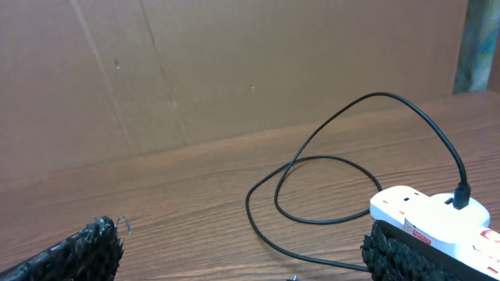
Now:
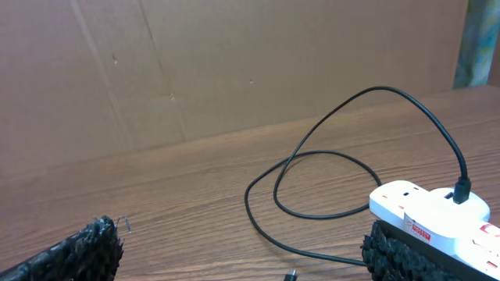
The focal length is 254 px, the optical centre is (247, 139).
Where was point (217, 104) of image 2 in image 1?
[218, 109]
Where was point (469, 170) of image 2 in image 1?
[468, 175]
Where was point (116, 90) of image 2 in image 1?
[118, 94]
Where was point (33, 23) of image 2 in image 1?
[37, 29]
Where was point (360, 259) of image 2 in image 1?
[361, 263]
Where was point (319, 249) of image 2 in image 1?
[320, 254]
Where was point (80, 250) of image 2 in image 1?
on the gripper
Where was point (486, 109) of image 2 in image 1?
[486, 114]
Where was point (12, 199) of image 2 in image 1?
[14, 203]
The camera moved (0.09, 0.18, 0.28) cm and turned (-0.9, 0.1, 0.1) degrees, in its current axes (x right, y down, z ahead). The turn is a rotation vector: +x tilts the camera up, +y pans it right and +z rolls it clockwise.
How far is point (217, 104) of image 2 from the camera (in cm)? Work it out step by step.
Same point in image 1: (218, 109)
Lens distortion: small
Corrected for the turn = (218, 109) rotated by (0.9, -0.1, -0.1) degrees = (217, 105)
Parallax in y = 105 - 104 = 1 px, too small to triangulate
Depth ≈ 62.3 cm
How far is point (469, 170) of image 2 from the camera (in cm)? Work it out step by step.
Same point in image 1: (468, 175)
Lens distortion: small
Corrected for the turn = (468, 175) rotated by (0.9, -0.1, -0.1) degrees = (467, 171)
Parallax in x = 467 - 469 = -2 px, too small to triangulate
Depth ≈ 35.7 cm
